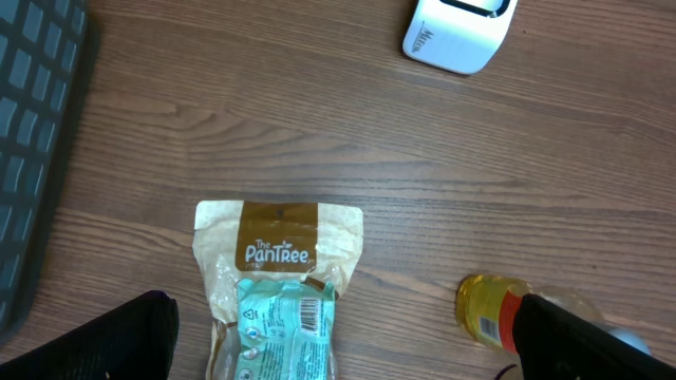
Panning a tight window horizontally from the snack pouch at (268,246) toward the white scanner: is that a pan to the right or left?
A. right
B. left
A
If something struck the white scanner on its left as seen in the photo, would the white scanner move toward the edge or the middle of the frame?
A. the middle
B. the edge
B
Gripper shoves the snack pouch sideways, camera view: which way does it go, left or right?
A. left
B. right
A
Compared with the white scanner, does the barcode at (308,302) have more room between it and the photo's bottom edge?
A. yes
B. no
B
